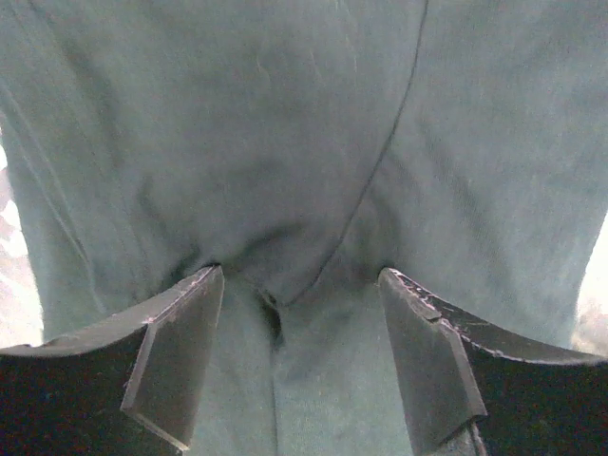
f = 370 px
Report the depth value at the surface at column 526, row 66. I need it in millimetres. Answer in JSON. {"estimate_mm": 134}
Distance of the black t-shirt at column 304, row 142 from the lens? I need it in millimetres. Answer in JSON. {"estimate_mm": 138}
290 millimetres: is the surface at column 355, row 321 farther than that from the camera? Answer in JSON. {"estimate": false}
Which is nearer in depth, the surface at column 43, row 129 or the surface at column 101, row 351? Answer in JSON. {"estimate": "surface at column 101, row 351"}
